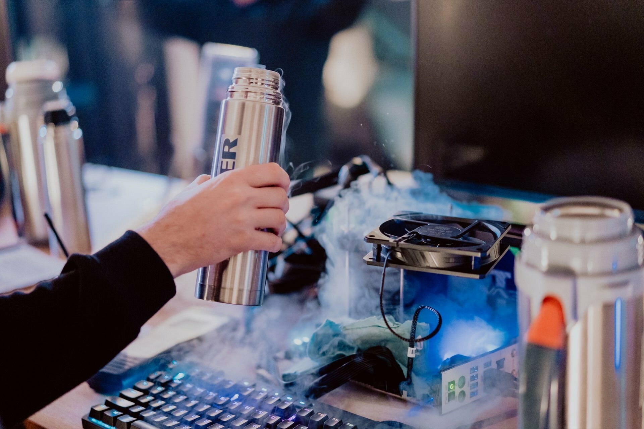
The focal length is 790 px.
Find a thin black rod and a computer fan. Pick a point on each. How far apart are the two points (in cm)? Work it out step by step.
Thin black rod: pixel (56, 235), depth ≈ 116.3 cm
Computer fan: pixel (438, 244), depth ≈ 77.4 cm
Offset across the image ≈ 50.7 cm
Depth offset = 116.3 - 77.4 = 38.9 cm
Distance = √(offset across the image² + depth offset²) = √(50.7² + 38.9²) = 63.9 cm
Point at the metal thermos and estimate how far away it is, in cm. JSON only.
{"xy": [239, 151], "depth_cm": 79.4}
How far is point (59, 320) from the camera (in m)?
0.734
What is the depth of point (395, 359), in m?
0.834
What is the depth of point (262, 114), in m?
0.787
